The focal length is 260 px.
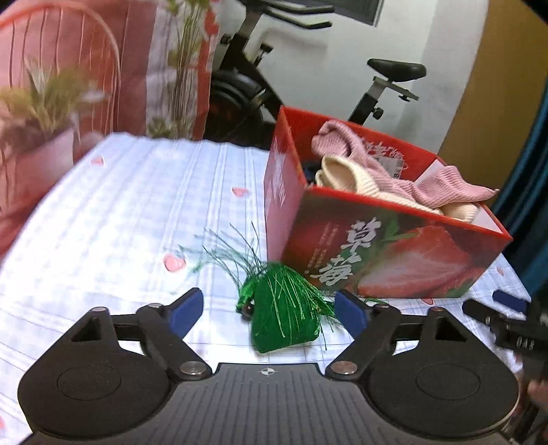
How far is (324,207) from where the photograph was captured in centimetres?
18.9

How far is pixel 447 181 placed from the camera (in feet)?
0.974

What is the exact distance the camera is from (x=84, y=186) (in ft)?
1.020

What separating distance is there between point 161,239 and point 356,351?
0.262 meters

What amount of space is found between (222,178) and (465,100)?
78.0 centimetres

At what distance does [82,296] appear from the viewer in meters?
0.198

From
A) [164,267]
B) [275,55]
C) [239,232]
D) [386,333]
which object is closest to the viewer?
[386,333]

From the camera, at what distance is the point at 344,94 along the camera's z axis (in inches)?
44.41

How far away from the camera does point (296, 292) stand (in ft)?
0.660

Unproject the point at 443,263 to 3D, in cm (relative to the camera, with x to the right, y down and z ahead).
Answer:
(19.6, 3.5, 24.1)

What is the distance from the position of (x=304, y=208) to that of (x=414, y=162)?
33.2 centimetres

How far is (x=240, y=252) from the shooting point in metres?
0.291

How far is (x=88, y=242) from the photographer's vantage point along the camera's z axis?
0.246 m

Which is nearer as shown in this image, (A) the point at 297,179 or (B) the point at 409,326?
(B) the point at 409,326

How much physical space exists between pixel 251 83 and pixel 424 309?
3.294 feet

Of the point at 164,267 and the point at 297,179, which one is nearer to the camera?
the point at 297,179

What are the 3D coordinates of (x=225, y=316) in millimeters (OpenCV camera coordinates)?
(-41, 78, 228)

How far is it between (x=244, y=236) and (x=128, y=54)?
1.642 feet

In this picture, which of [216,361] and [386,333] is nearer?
[386,333]

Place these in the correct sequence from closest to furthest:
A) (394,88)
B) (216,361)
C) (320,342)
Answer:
(216,361) < (320,342) < (394,88)

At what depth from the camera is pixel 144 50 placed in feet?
1.472

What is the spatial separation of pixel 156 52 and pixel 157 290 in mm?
611

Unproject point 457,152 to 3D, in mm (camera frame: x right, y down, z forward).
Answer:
(606, -258, 636)
